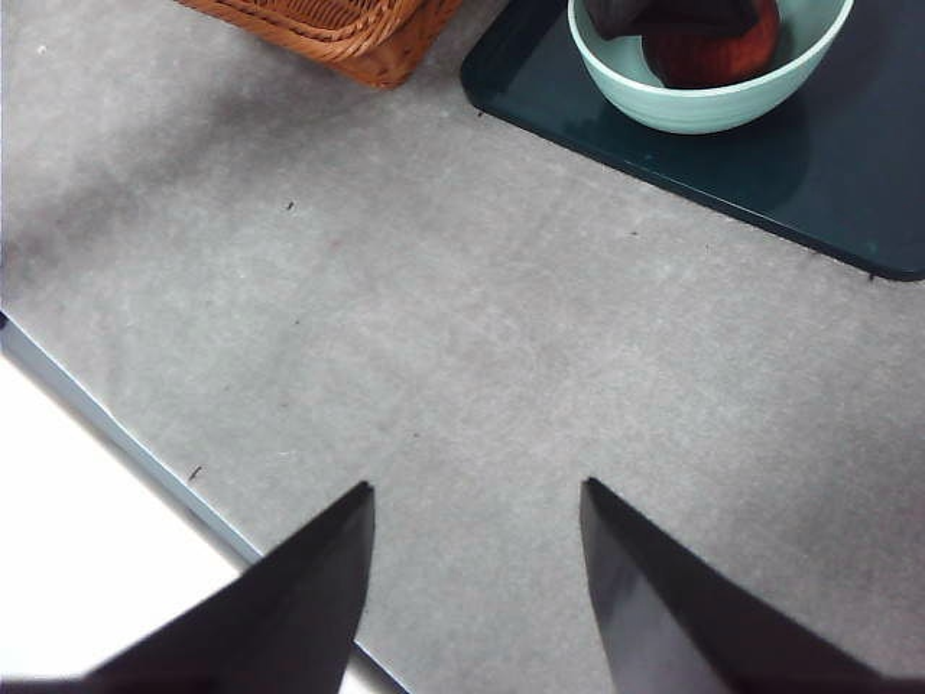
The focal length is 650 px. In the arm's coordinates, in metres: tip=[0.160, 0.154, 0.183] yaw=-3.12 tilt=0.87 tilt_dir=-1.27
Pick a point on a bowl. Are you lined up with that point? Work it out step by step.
Bowl: pixel (707, 100)
Where the gripper would land if lowered vertically: (597, 588)
Gap right in the picture ≈ 0.067 m
Gap up in the picture ≈ 0.187 m
Picture right, in the arm's axes = (cos(yaw), sin(yaw)) = (cos(-3.12), sin(-3.12)) = (-1.000, -0.022)
Picture up, in the arm's axes = (-sin(yaw), cos(yaw)) = (0.022, -1.000)
Move = gap right × picture right + gap up × picture up = 0.067 × (-1.000, -0.022) + 0.187 × (0.022, -1.000) = (-0.063, -0.188) m
Target = tip + move = (0.160, 0.154) + (-0.063, -0.188) = (0.097, -0.034) m
Length of the move = √((-0.063)² + (-0.188)²) = 0.198 m
Lined up (within 0.02 m)? 0.198 ≥ 0.02, so no
